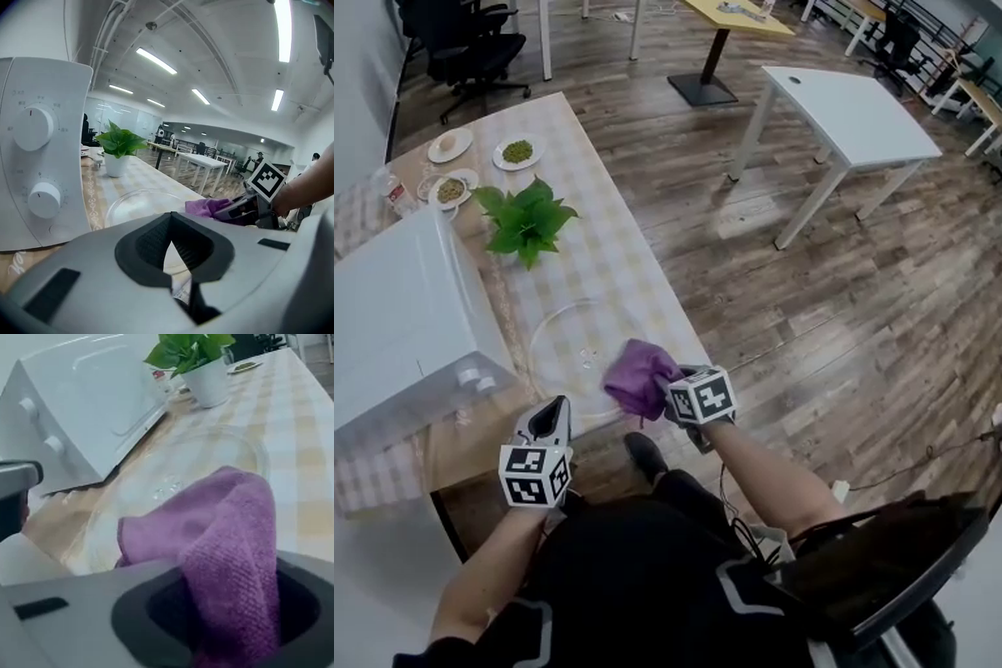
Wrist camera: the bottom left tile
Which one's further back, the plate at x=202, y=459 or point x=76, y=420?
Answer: point x=76, y=420
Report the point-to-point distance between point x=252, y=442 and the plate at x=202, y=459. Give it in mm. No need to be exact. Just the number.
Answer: 71
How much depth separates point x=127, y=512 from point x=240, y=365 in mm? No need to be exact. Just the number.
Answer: 302
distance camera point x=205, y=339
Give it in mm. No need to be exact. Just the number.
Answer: 259
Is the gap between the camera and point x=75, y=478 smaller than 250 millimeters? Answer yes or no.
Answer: No.
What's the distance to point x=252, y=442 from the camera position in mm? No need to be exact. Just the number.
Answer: 201
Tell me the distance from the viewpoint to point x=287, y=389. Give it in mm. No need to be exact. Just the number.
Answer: 252
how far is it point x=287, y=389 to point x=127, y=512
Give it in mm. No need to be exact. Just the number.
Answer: 356
